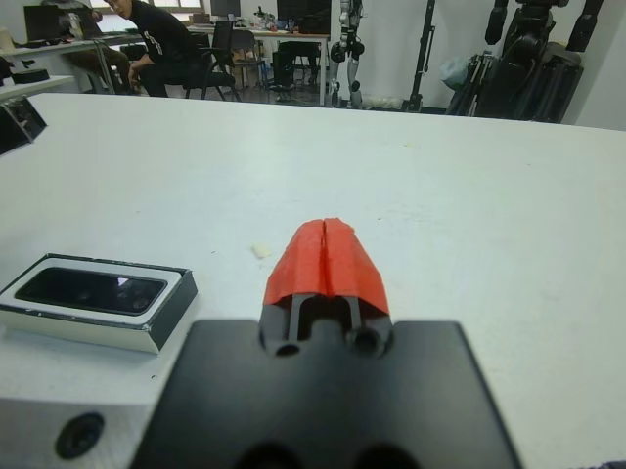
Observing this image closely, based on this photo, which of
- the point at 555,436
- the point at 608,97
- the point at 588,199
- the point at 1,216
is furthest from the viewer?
the point at 608,97

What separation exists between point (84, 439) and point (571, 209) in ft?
1.404

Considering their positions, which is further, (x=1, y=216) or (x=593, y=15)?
(x=593, y=15)

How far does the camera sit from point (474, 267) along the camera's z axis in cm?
23.0

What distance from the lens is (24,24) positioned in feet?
5.590

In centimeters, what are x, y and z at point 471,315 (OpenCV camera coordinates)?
(9.9, 4.1, 19.2)

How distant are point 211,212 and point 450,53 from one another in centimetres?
308.6

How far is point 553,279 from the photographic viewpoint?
0.723 feet

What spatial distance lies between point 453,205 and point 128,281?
0.958 ft

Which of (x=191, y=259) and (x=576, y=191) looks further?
(x=576, y=191)

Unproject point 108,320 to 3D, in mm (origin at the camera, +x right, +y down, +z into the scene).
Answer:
(-113, 36, 153)

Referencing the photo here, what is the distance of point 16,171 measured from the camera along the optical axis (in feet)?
1.164

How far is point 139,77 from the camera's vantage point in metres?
2.130

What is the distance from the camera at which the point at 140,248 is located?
240 mm

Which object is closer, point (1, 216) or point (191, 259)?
point (191, 259)

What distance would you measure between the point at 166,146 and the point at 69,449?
0.406m

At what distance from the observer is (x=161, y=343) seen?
6.45 inches

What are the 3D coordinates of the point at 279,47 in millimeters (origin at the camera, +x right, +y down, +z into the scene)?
(-457, -2181, 3079)

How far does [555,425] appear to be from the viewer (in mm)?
140

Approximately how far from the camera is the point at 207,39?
255.5 cm

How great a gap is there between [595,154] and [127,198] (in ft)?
2.095

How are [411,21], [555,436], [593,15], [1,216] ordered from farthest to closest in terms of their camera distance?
1. [411,21]
2. [593,15]
3. [1,216]
4. [555,436]

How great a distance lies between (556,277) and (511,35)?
1.900 m
